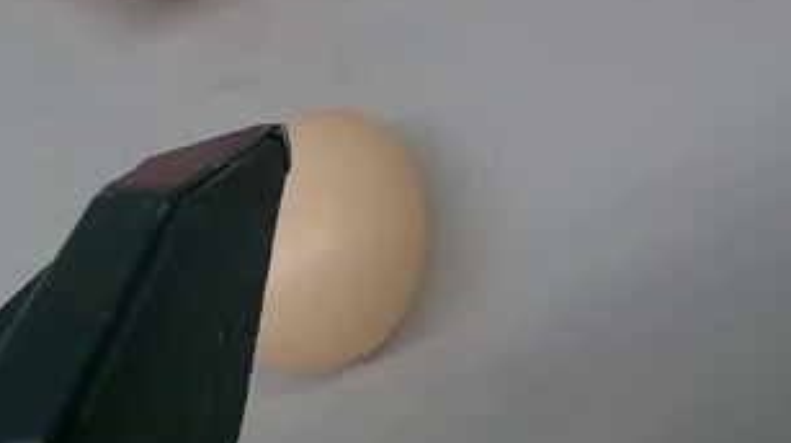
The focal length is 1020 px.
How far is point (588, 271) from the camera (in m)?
0.200
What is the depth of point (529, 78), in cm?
22.0
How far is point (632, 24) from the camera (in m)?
0.228
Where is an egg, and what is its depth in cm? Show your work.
Position in the image: (354, 222)
Endpoints: (330, 370), (369, 120)
Size in the image = sqrt((369 - 330)^2 + (370 - 120)^2) = 253 px
Physical size: about 4.5 cm
Depth = focal length * physical size / size in the image = 1020 * 4.5 / 253 = 18.1 cm
